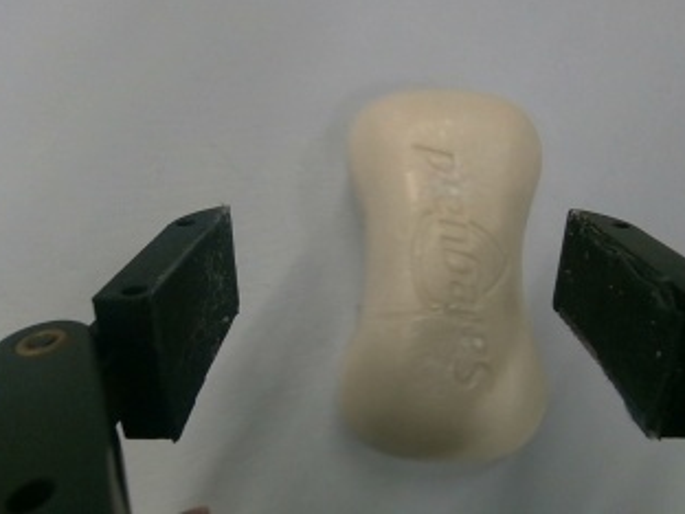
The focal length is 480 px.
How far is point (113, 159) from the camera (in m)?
0.143
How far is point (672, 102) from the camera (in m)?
0.151
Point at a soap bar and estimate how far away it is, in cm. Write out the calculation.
Pixel: (442, 378)
Edge pixels: (443, 91), (443, 457)
Size in pixels = 457 - 91 = 366 px
Physical size ~ 8.7 cm
Depth = focal length * physical size / size in pixels = 480 * 8.7 / 366 = 11.4 cm
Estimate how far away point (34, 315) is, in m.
0.136
